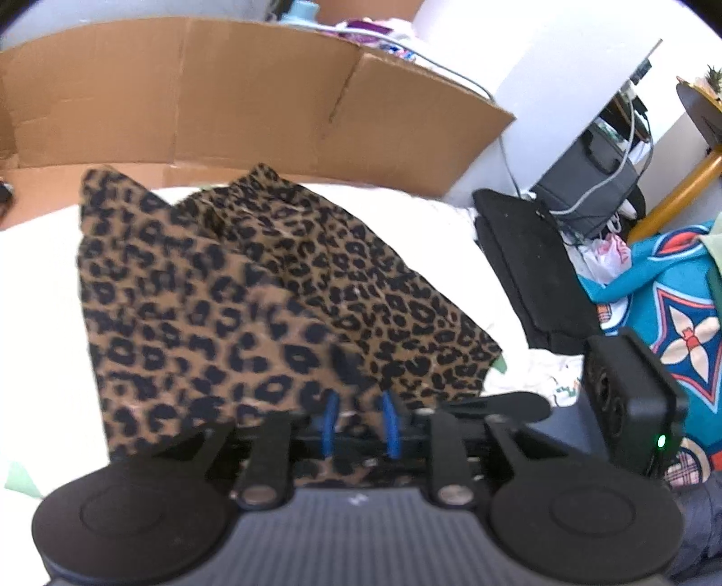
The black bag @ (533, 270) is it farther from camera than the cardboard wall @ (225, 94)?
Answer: yes
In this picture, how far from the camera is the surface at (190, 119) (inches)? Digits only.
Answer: 12.4
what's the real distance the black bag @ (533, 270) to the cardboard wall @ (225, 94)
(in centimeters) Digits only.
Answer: 45.8
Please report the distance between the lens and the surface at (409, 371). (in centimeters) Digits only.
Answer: 29.9
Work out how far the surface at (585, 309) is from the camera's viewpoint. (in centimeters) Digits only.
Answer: 41.2
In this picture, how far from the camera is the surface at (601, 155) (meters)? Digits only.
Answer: 0.527
